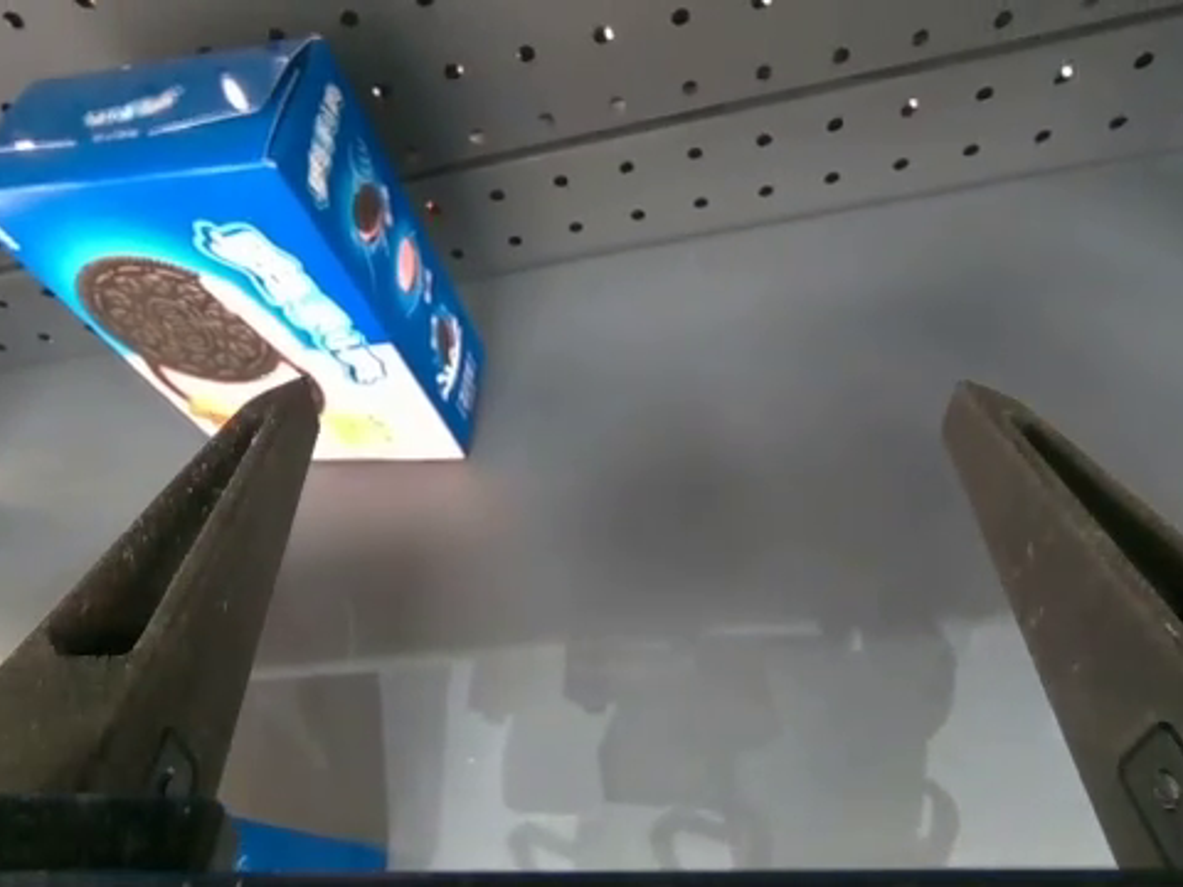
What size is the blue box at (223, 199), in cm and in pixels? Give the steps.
Actual size ≈ 15.3 cm
Edges: (87, 75), (472, 428)
Size in the image = sqrt((472 - 87)^2 + (428 - 75)^2) = 522 px
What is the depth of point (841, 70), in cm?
27.0
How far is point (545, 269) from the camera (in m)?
0.34
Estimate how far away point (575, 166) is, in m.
0.30
